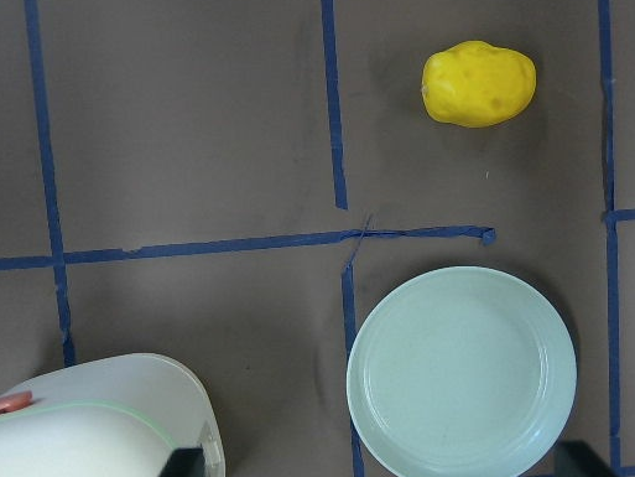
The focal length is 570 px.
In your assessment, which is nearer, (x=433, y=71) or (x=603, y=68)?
(x=433, y=71)

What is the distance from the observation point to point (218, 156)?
1.605 feet

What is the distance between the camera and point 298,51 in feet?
1.58

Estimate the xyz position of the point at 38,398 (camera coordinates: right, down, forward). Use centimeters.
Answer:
(-18.2, 10.5, 38.0)

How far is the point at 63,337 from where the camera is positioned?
0.50 meters

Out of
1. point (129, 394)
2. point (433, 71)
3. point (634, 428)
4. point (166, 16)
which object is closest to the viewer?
point (129, 394)

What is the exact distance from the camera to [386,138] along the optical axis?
489 mm

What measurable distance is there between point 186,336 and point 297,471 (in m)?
0.16

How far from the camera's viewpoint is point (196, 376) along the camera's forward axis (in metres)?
0.51

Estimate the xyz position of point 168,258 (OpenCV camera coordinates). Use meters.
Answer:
(-0.128, 0.017, 0.497)

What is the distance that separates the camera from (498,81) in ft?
1.42

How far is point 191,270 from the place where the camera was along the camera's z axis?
0.50 metres

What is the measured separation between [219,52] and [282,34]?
0.06 meters

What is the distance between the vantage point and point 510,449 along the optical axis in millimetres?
501

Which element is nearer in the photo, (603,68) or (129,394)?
(129,394)

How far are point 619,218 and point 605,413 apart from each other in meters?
0.18

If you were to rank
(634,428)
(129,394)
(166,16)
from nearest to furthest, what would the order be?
(129,394) → (166,16) → (634,428)

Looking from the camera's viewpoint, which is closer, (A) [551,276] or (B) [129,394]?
(B) [129,394]

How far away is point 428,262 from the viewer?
500 millimetres

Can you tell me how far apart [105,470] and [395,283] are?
27.3 centimetres

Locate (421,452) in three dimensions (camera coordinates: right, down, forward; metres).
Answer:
(0.092, 0.190, 0.502)

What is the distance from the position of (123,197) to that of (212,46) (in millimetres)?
147

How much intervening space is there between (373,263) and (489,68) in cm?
18.4
